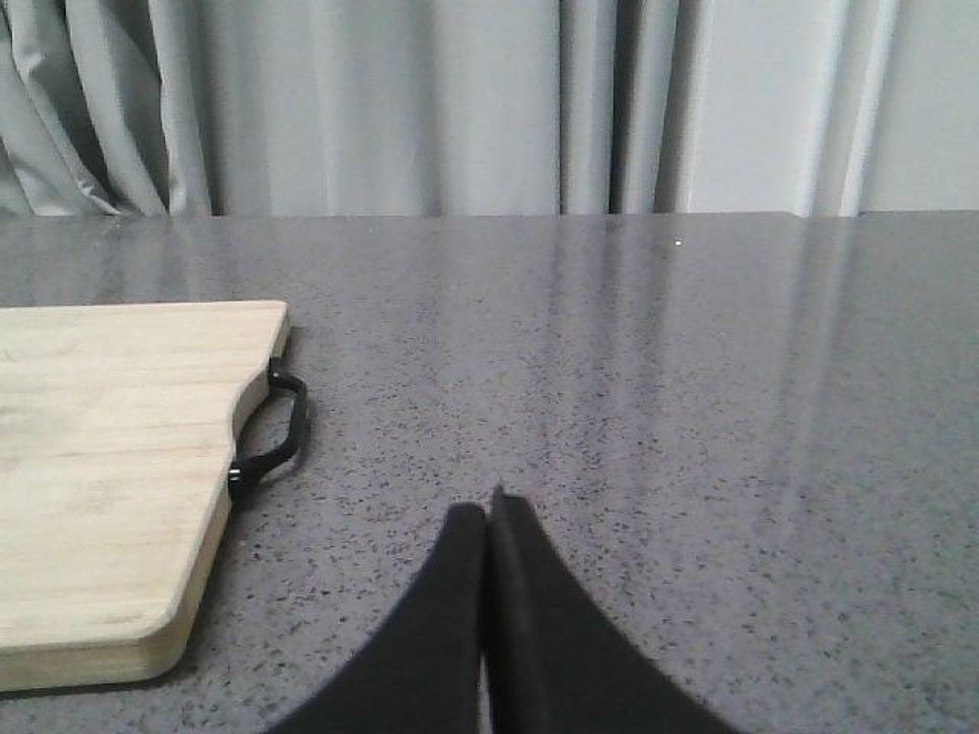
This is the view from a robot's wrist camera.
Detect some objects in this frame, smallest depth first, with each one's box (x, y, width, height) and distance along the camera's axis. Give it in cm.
black curved handle: [228, 358, 79, 144]; 28.2 cm
wooden cutting board: [0, 301, 289, 389]; 30.4 cm
white curtain: [0, 0, 979, 216]; 69.1 cm

